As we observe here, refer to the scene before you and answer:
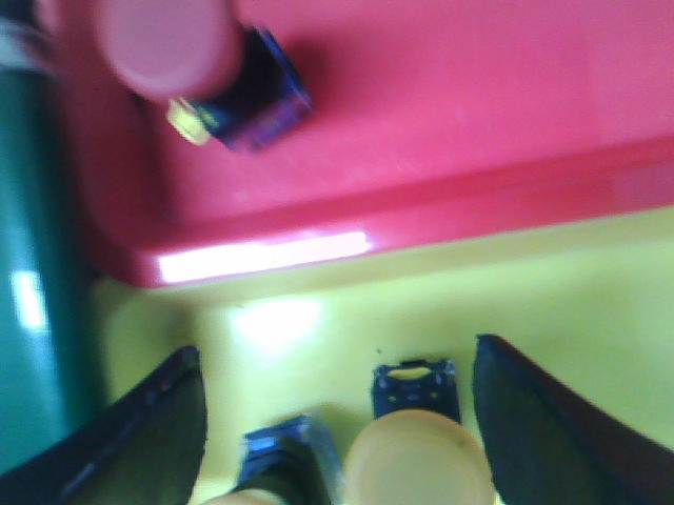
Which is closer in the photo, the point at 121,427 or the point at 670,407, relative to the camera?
the point at 121,427

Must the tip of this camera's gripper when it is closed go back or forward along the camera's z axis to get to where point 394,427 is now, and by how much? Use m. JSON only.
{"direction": "forward", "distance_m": 0.022}

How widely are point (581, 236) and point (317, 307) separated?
0.106 m

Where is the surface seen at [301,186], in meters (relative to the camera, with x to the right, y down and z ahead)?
(-0.013, -0.022, 0.216)

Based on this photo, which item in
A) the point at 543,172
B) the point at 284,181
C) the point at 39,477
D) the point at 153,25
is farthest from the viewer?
the point at 284,181

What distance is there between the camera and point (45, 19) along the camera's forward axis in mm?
170

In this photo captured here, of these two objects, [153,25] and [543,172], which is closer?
[153,25]

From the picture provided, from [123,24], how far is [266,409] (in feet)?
0.509

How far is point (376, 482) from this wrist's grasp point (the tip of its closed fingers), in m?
0.038

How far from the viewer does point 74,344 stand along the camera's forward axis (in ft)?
0.533

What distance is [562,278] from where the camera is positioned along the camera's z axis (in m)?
0.200

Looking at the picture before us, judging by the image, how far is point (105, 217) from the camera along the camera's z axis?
0.621 feet

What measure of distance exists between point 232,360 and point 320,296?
0.048 meters

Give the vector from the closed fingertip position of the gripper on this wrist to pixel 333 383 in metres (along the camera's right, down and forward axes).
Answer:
(-0.003, 0.028, 0.099)

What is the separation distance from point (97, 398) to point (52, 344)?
0.87 inches

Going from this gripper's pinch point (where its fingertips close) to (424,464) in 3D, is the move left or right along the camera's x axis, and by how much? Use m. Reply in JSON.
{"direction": "right", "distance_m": 0.021}

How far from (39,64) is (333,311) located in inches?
5.32

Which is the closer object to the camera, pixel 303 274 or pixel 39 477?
pixel 39 477

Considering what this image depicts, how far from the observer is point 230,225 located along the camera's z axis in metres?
0.209

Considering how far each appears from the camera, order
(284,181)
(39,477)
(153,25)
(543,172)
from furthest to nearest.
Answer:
(284,181) > (543,172) > (153,25) > (39,477)

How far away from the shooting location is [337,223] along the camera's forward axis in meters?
0.185

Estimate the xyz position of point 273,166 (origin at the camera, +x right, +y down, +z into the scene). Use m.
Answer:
(-0.025, -0.031, 0.218)

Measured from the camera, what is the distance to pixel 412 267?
201 mm

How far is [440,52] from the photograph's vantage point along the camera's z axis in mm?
206

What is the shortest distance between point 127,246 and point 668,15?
217 millimetres

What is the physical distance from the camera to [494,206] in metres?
0.175

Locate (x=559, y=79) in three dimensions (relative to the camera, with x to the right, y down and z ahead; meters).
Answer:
(0.086, -0.061, 0.200)
